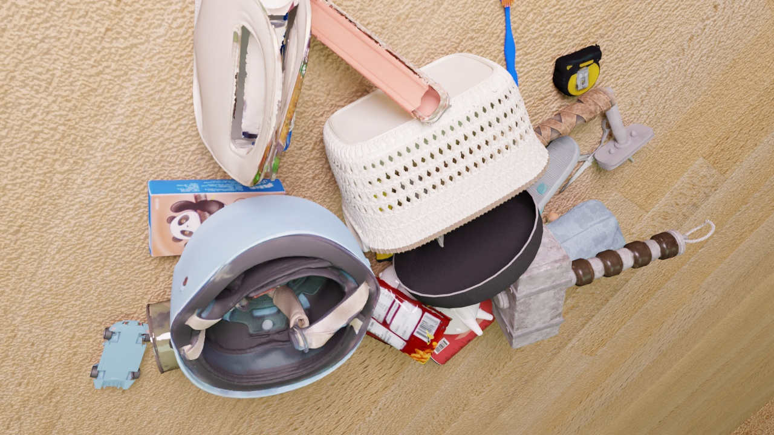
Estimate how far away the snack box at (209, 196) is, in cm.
66.0
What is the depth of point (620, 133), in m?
0.789
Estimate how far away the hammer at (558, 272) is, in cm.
78.9
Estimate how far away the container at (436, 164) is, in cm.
63.5
